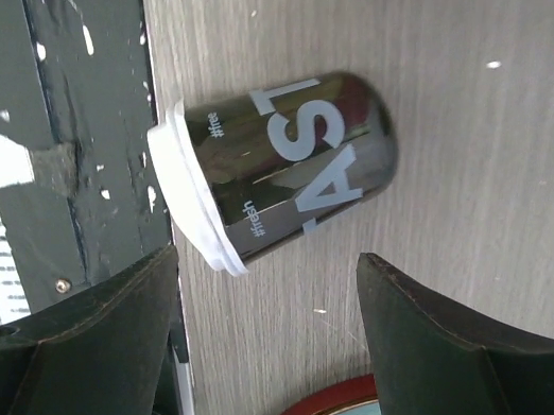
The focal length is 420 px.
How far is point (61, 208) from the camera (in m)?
0.257
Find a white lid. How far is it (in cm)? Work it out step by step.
Position in the image: (185, 189)
Endpoints: (163, 123), (219, 269)
Size in pixels = sqrt((219 - 163)^2 + (269 - 123)^2) = 156 px
Physical size: about 6.6 cm
Depth = focal length * physical size / size in pixels = 420 * 6.6 / 156 = 17.8 cm
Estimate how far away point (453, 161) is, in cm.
25.0
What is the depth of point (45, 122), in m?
0.237
